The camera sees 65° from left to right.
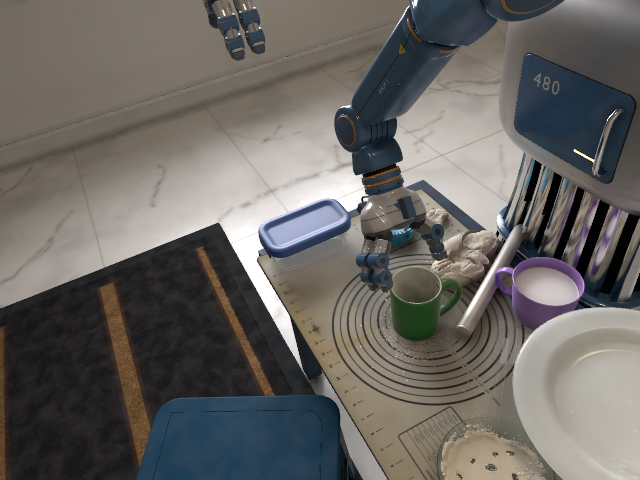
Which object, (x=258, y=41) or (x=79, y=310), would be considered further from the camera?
(x=79, y=310)

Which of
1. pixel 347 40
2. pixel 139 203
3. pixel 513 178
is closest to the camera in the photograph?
pixel 513 178

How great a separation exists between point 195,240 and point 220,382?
57.7 centimetres

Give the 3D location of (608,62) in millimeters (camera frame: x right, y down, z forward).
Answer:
(346, -213, 607)

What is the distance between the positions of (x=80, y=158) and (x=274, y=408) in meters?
1.762

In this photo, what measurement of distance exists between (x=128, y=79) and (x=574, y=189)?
2.009 metres

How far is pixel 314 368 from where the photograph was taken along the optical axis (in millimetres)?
1238

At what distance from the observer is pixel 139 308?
1501mm

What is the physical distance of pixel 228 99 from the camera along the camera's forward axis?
8.057ft

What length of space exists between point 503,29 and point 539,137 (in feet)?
7.387

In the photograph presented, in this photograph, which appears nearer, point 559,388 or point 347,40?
point 559,388

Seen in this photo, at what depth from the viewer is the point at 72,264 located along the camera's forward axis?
66.56 inches

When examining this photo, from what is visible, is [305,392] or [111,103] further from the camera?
[111,103]

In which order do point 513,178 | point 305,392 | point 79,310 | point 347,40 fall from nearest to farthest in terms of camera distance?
point 305,392 < point 79,310 < point 513,178 < point 347,40

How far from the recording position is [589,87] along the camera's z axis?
640mm

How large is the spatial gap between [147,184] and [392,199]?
4.898 ft

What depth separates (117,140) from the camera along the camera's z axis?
7.492 ft

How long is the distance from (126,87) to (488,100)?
158.5 cm

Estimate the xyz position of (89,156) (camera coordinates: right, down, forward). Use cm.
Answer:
(-100.5, -36.4, 220.7)

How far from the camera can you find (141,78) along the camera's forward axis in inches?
88.92

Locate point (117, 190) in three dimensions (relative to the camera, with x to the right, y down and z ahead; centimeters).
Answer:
(-79.4, -19.4, 198.6)

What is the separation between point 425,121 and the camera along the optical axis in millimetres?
2095

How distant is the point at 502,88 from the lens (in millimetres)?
803
